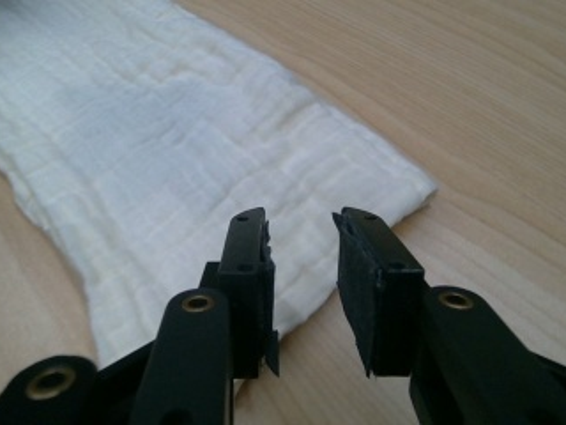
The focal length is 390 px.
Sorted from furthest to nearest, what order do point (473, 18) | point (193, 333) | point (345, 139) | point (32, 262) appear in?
point (473, 18)
point (345, 139)
point (32, 262)
point (193, 333)

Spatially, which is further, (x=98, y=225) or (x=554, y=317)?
(x=98, y=225)

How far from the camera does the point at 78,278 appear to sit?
0.501 ft

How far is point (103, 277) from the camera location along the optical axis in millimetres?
152

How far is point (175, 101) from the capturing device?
20.2 centimetres

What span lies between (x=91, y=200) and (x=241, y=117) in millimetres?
82

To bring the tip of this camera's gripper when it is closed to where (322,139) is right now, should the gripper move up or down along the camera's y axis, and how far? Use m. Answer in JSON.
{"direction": "up", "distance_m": 0.044}

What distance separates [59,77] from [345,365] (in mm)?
219

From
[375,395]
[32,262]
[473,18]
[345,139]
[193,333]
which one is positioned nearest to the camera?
[193,333]

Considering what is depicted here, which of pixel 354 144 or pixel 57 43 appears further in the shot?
pixel 57 43

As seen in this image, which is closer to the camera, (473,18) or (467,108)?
(467,108)

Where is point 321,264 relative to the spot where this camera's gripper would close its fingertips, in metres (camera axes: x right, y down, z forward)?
(0.010, 0.012, 0.041)

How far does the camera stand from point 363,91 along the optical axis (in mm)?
203

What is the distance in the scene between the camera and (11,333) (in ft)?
0.47

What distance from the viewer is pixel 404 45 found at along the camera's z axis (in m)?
0.22

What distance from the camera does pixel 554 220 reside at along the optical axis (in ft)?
0.53

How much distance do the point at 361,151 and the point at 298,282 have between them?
0.07 m

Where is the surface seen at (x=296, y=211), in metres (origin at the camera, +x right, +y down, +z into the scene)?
(0.006, 0.000, 0.166)

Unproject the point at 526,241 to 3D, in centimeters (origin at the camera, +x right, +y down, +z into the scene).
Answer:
(9.8, 1.2, 15.7)

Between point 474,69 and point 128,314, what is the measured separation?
21.0cm

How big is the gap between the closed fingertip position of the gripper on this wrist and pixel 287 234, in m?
0.05

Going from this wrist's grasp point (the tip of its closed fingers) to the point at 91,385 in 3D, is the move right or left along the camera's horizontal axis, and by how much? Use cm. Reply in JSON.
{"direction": "left", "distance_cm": 3.3}

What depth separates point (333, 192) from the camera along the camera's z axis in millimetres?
170

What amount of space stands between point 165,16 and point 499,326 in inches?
10.12

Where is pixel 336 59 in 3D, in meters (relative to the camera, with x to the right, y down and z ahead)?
(0.030, -0.086, 0.217)

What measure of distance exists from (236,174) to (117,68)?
0.357 feet

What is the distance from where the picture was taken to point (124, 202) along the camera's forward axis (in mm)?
170
